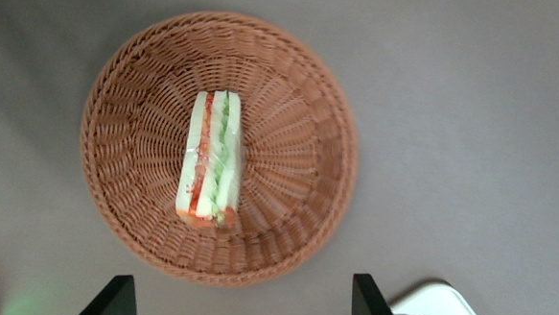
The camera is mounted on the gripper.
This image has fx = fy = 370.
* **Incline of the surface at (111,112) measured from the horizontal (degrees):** 63 deg
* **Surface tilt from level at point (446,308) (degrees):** 3 deg
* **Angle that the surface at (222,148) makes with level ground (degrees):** 50 deg
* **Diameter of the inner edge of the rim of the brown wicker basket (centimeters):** 27.3 centimetres
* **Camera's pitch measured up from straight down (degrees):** 14 deg
